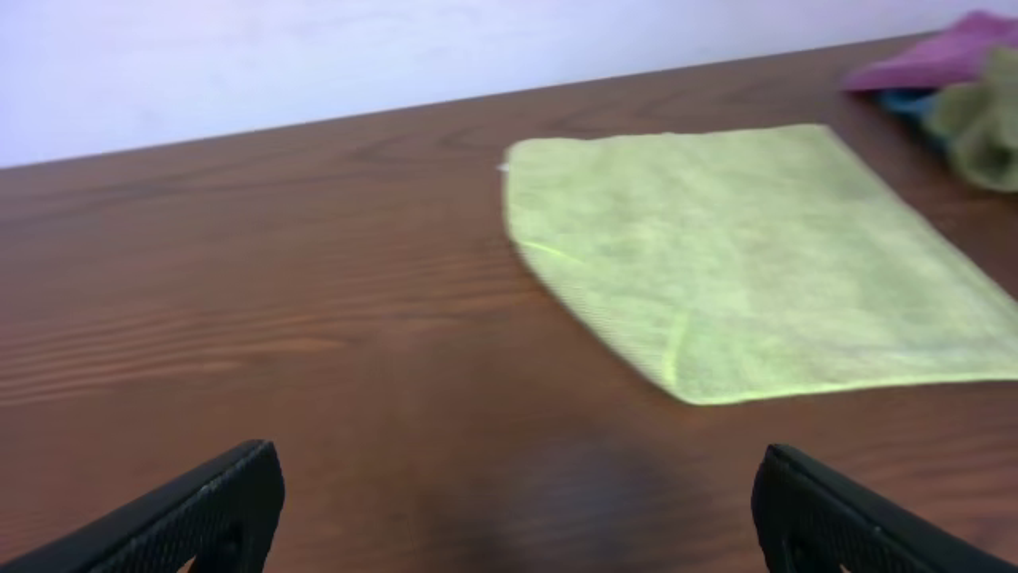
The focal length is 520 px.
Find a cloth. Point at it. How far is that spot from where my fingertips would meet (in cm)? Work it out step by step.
Where the fingertips would meet: at (508, 470), depth ≈ 9.5 cm
Cloth: at (726, 245), depth ≈ 36.6 cm
Forward = object depth − fingertip depth = 36.6 − 9.5 = 27.1 cm
Right of the fingertips ≈ 15.2 cm
Down from the fingertips ≈ -6.3 cm
Total distance = √(forward² + right² + down²) = √(27.1² + 15.2² + (-6.3)²) = 31.7 cm
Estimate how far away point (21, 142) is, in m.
0.52
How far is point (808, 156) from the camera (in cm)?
45.2
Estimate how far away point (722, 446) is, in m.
0.25
